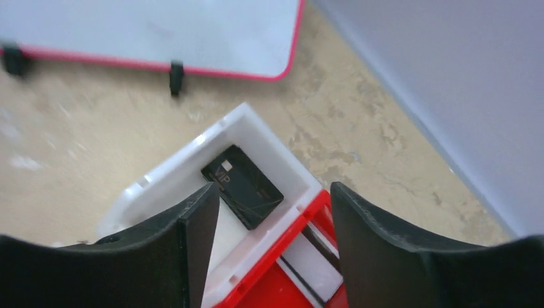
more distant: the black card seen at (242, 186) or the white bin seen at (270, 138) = black card
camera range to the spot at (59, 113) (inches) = 11.8
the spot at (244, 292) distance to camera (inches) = 9.0
